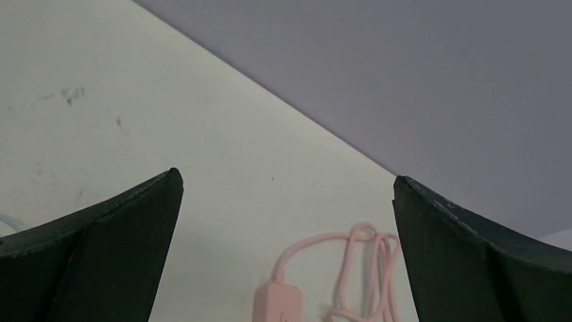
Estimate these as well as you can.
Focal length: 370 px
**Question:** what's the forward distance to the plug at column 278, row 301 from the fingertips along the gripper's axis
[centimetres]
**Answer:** Roughly 2.8 centimetres.

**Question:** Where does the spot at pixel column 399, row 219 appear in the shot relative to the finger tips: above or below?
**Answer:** The spot at pixel column 399, row 219 appears below the finger tips in the shot.

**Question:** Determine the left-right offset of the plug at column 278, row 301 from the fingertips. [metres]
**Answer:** 0.018 metres left, approximately.

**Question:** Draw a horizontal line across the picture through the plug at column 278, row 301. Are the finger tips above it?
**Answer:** Yes.

